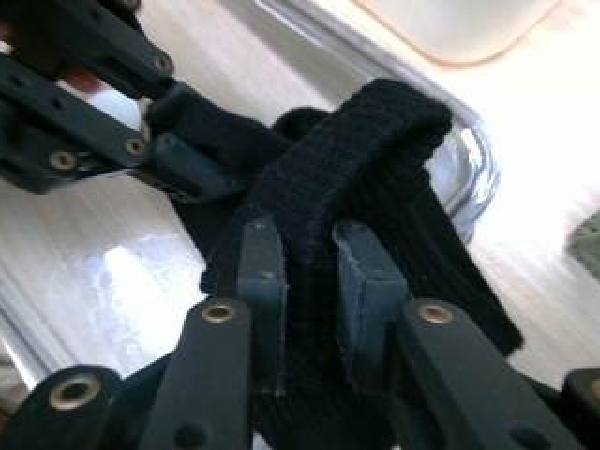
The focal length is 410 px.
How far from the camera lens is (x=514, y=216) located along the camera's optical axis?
0.157 meters

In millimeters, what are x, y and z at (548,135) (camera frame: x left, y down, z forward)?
(-93, -34, 160)

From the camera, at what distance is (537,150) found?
0.159 m

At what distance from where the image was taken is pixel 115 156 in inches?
4.38

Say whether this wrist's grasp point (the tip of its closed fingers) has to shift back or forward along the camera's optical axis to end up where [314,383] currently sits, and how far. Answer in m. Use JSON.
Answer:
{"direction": "back", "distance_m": 0.018}

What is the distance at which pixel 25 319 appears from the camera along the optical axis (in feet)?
0.584

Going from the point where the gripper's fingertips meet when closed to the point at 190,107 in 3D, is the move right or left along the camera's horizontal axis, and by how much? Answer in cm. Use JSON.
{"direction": "left", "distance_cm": 3.5}

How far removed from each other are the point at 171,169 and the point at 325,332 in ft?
0.233

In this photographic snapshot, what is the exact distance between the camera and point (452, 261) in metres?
0.112

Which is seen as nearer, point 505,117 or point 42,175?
point 42,175

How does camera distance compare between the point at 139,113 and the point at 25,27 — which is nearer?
the point at 25,27

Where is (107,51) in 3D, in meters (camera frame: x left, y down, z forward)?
(0.059, -0.053, 0.120)

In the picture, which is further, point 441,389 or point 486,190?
point 486,190

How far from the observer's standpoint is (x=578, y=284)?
0.491ft

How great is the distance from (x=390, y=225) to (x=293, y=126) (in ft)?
0.202

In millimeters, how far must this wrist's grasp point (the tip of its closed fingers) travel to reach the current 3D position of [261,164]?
29

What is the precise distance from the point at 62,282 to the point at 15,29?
0.366 ft

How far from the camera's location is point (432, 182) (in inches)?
6.41

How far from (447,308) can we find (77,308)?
0.534ft

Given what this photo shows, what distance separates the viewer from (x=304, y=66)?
180 mm

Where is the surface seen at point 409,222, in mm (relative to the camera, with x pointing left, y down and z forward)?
(-28, -1, 106)

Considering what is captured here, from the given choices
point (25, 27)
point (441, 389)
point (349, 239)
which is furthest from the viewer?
point (25, 27)

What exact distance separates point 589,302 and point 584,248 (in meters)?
0.021

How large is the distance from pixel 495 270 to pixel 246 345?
0.401ft

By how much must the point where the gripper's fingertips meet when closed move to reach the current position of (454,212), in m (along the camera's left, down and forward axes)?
(-0.058, -0.011, 0.047)

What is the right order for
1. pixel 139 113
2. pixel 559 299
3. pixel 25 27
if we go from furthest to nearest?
1. pixel 139 113
2. pixel 559 299
3. pixel 25 27

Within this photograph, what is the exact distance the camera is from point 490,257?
0.509 feet
